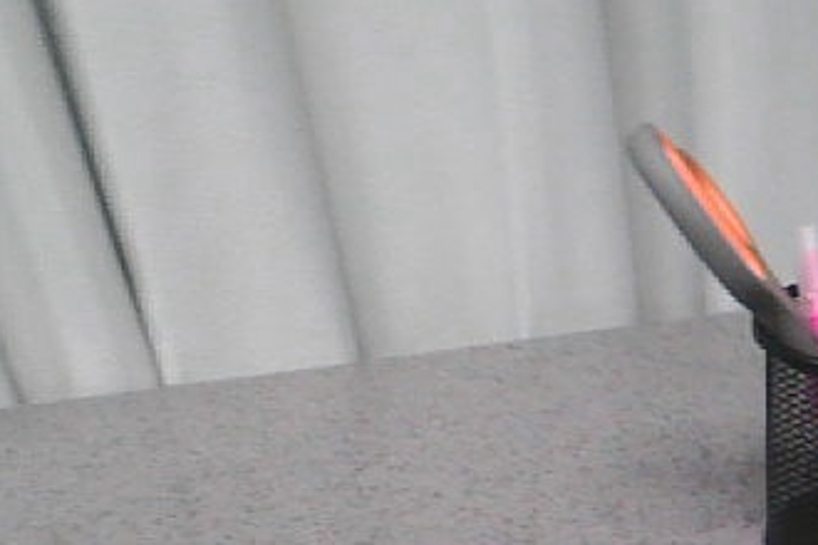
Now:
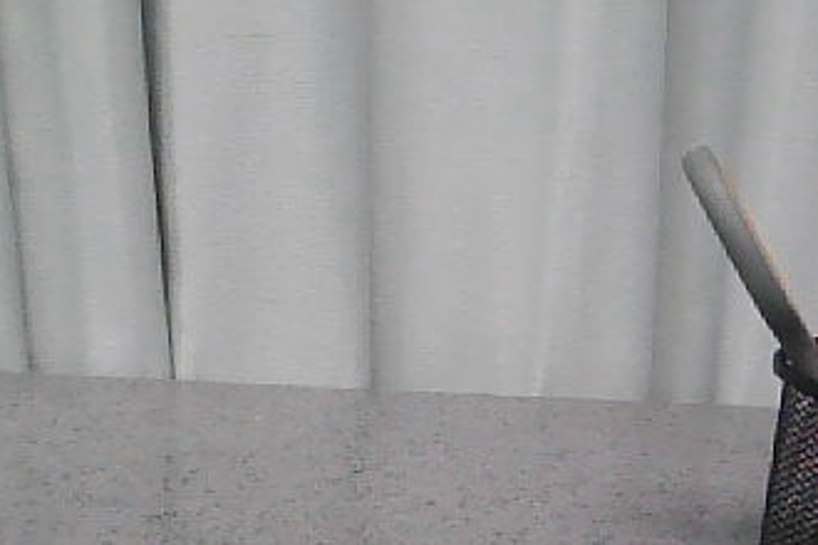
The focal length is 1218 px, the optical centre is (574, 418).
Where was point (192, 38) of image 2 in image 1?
[103, 43]
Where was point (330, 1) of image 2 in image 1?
out of view
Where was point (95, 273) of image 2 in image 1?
[60, 296]
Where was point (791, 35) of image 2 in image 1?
out of view
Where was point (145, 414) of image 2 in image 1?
[140, 435]
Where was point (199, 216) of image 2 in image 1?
[151, 222]
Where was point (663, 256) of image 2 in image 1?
[630, 175]
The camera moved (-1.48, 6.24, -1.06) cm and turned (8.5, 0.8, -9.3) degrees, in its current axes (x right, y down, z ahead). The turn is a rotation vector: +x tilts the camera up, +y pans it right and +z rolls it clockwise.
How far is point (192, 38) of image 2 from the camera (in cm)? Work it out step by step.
Match in image 1: (103, 43)
Lens distortion: small
With the camera's turn undone = (103, 43) rotated by (-8.5, -0.8, 9.3) degrees = (152, 162)
Disparity in y = 162 - 38 = 124 px
Pixels from centre = 162 - 418 = -256 px
Depth = (focal length * move down - pixels from centre * move ahead) / disparity = (1218 * 6.24 - (-256) * (-1.06)) / 124 = (7600.32 - 271.36) / 124 = 7328.96 / 124 = 59.1 cm
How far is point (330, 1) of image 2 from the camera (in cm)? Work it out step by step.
Match in image 1: out of view, so can't triangulate
Depth by eye ≈ 59.7 cm
